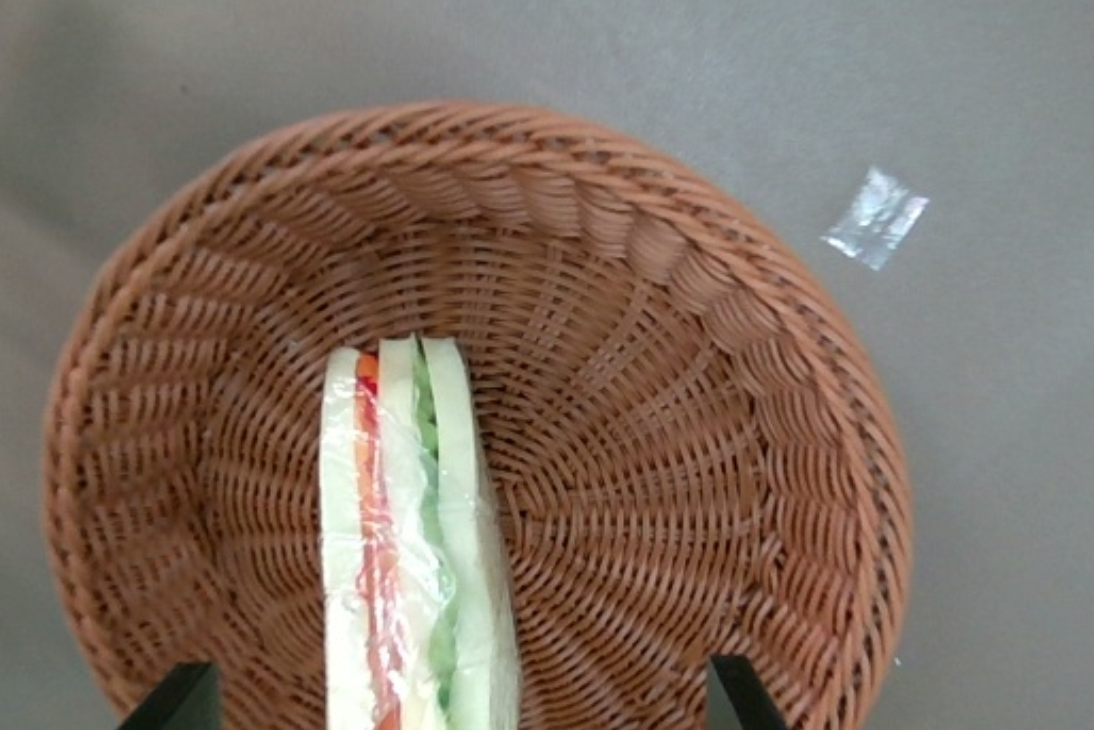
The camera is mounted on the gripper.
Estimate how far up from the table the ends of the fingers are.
around 16.4 centimetres
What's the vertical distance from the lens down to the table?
around 30.7 centimetres
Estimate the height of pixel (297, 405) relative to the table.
around 1.6 centimetres
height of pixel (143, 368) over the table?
around 4.1 centimetres
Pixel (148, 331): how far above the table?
around 4.6 centimetres
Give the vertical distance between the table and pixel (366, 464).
around 6.6 centimetres
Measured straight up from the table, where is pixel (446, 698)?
around 11.0 centimetres
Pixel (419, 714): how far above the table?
around 11.5 centimetres
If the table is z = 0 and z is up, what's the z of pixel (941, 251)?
around 0.0 centimetres
